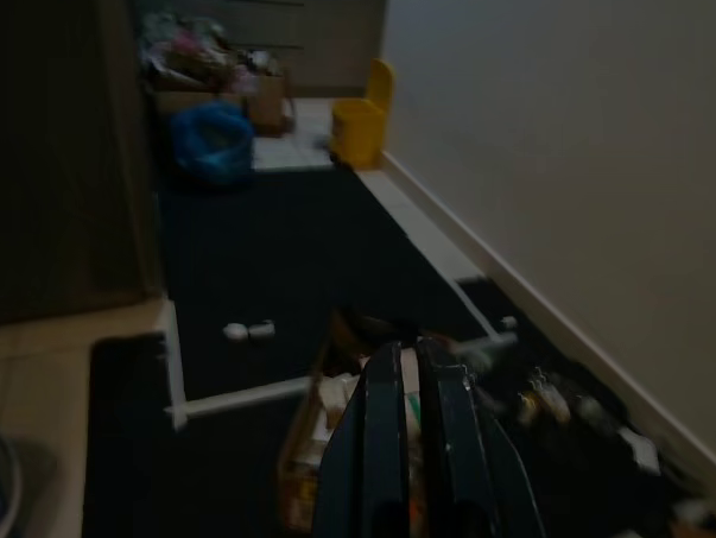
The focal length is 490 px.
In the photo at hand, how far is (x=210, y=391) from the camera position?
924 mm

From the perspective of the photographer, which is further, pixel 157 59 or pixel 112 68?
pixel 157 59

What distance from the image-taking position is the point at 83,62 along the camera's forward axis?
2.701ft

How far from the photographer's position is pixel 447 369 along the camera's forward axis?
0.086m

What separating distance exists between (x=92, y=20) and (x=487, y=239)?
100.4 centimetres

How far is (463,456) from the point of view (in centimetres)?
7.6

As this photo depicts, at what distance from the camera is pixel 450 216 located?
1430 mm

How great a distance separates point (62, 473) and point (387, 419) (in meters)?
0.936

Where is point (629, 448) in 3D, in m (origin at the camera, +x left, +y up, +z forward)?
(-0.549, -0.363, 0.974)

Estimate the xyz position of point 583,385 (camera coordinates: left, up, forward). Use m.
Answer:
(-0.492, -0.255, 1.055)

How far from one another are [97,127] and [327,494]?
961mm

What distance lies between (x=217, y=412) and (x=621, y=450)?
797mm

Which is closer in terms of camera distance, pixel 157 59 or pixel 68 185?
pixel 68 185

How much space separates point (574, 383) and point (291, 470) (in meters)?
0.652

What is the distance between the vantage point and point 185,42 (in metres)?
1.484

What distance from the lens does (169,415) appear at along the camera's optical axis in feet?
2.910

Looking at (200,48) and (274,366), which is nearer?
(274,366)

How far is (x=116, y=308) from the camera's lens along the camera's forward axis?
3.471 feet

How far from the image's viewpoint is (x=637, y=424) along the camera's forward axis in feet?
3.324

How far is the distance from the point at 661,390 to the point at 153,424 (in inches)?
38.58

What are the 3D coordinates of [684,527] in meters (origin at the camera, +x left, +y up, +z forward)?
(-0.581, -0.460, 0.858)
